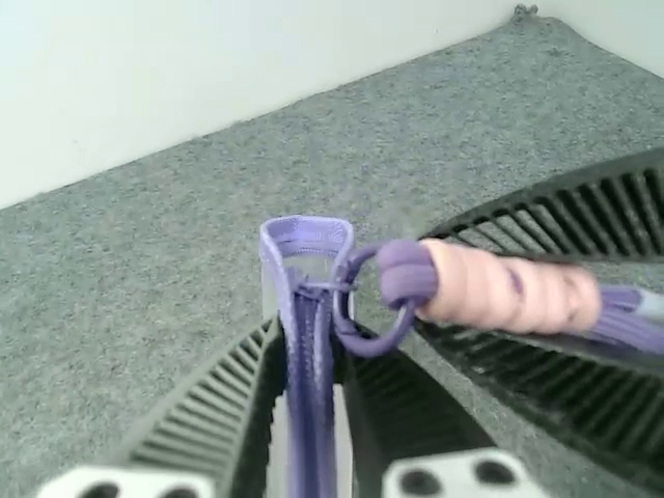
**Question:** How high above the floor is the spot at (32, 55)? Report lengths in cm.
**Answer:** It's 12.8 cm up.

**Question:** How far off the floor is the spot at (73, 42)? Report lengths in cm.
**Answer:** It's 12.8 cm up.

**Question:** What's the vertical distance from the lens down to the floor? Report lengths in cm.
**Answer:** It's 32.3 cm up.

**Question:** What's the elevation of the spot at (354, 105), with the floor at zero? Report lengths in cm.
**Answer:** Its height is 0.0 cm.

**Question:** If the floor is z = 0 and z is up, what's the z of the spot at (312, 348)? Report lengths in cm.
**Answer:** It's 21.3 cm up.

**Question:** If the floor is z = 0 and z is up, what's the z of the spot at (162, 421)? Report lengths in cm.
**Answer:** Its height is 23.5 cm.

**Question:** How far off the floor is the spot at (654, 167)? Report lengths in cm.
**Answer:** It's 26.6 cm up.

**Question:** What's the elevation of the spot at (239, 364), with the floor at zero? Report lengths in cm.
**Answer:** It's 22.3 cm up.

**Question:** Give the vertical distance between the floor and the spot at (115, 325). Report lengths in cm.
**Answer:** Its height is 0.0 cm.

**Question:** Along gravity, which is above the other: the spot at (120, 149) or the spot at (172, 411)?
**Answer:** It's the spot at (172, 411).

